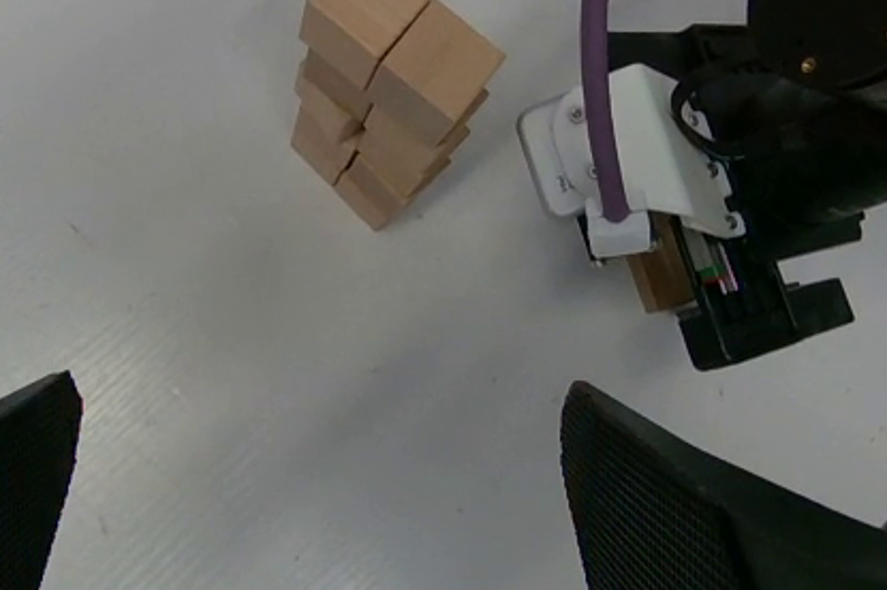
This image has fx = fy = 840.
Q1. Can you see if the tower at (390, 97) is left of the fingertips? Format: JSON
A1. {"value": false}

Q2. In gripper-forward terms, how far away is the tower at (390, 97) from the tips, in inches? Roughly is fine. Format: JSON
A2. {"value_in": 6}

